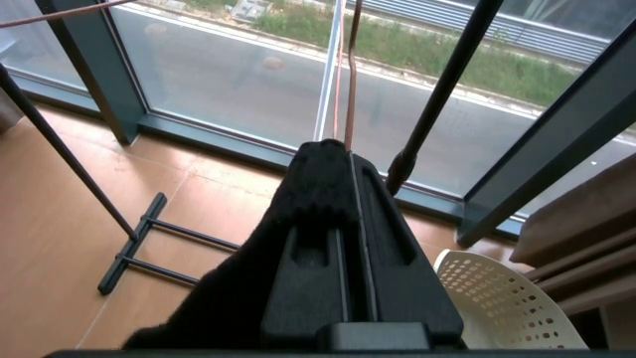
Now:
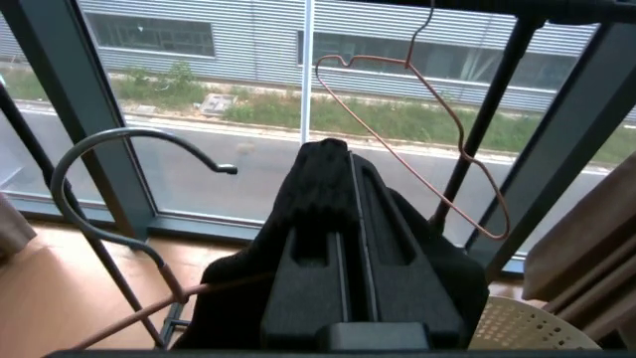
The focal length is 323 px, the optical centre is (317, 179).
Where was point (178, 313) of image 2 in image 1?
[156, 213]
